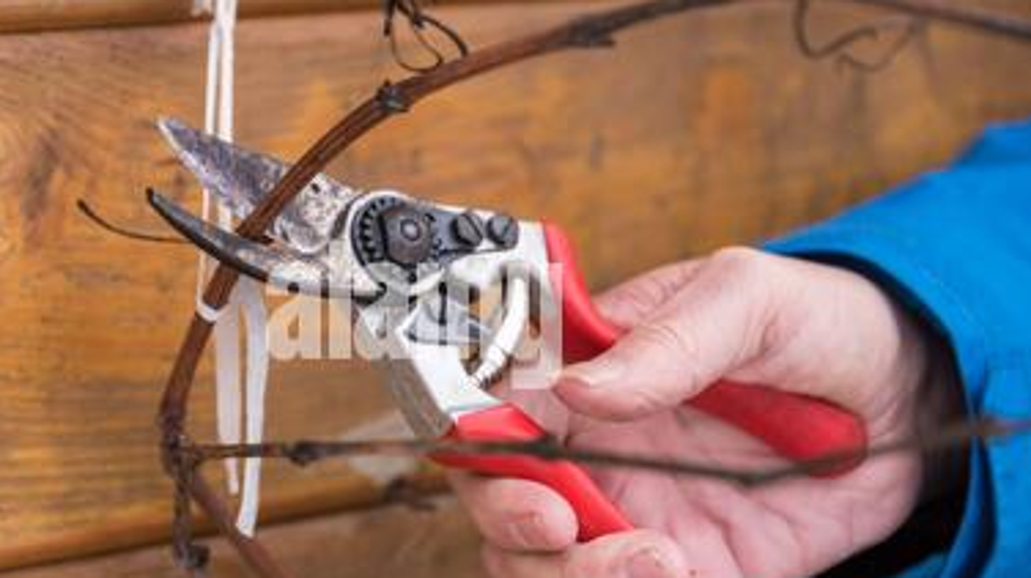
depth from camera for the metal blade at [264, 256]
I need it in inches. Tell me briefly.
Maybe 29.0 inches.
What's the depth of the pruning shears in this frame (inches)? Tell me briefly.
It's roughly 30.6 inches from the lens.
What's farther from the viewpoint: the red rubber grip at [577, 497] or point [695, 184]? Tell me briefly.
It would be point [695, 184].
